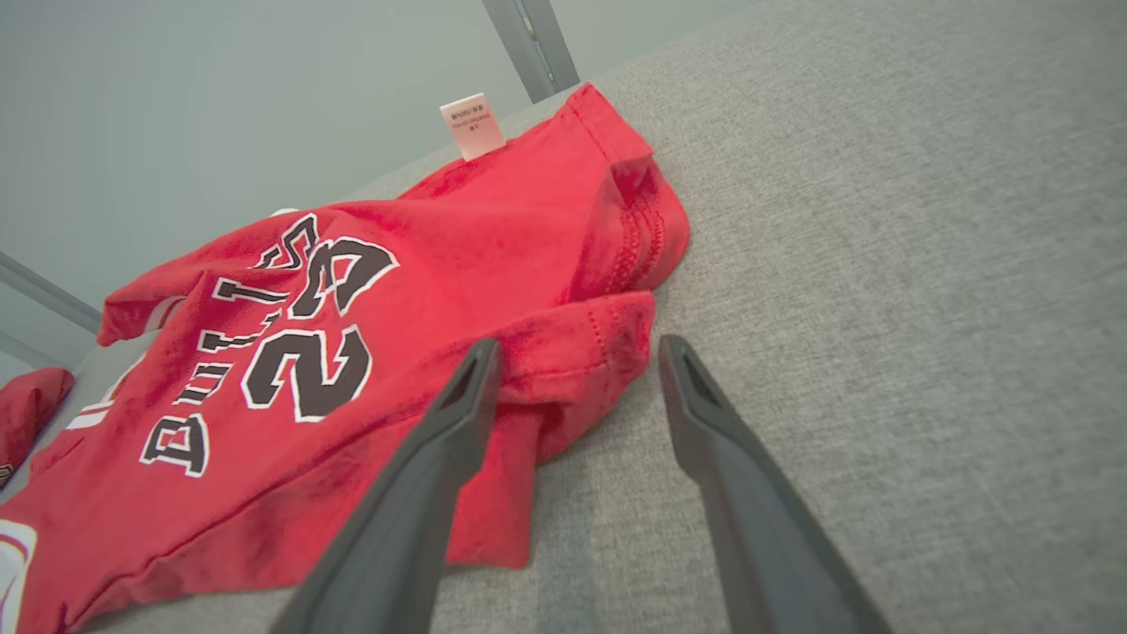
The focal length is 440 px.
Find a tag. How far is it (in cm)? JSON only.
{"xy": [467, 115], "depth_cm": 23.2}
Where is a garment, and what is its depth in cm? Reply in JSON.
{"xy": [322, 313], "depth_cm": 20.9}
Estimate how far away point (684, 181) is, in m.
0.175
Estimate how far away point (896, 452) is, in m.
0.095
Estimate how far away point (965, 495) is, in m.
0.086
